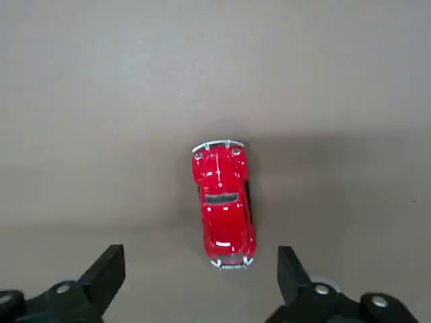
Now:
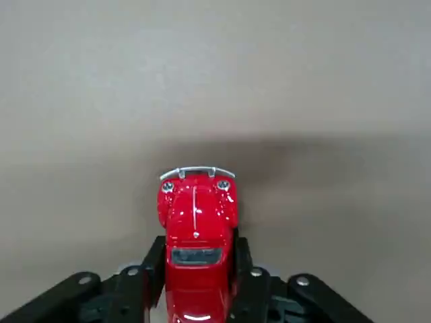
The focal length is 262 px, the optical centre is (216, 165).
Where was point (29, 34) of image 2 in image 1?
[103, 55]
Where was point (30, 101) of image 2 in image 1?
[102, 102]
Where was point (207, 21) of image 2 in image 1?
[230, 44]
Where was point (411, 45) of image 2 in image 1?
[376, 59]
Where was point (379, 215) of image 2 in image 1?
[355, 183]
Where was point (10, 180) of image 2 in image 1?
[87, 160]
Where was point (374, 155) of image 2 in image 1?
[351, 139]
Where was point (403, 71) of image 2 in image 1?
[371, 78]
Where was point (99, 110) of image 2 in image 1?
[152, 108]
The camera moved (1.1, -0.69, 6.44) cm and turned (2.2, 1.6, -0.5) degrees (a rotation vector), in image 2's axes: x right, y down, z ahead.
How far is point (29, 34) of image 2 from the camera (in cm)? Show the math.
Same point in image 1: (103, 55)
Lens distortion: small
With the camera's turn undone = (103, 55) rotated by (-2.2, -1.6, 0.5) degrees = (97, 64)
Shift in x = 97 - 29 = 68 px
Pixels from centre = 97 - 216 = -119 px
Depth = (focal length × move right - pixels from centre × move ahead) / shift = (262 × 1.1 - (-119) × 6.44) / 68 = (288.2 - (-766.36)) / 68 = 1054.56 / 68 = 15.5 cm
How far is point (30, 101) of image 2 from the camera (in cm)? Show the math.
Same point in image 1: (102, 102)
Lens distortion: small
With the camera's turn undone = (102, 102) rotated by (-2.2, -1.6, 0.5) degrees = (95, 111)
Shift in x = 95 - 30 = 65 px
Pixels from centre = 95 - 216 = -121 px
Depth = (focal length × move right - pixels from centre × move ahead) / shift = (262 × 1.1 - (-121) × 6.44) / 65 = (288.2 - (-779.24)) / 65 = 1067.44 / 65 = 16.4 cm
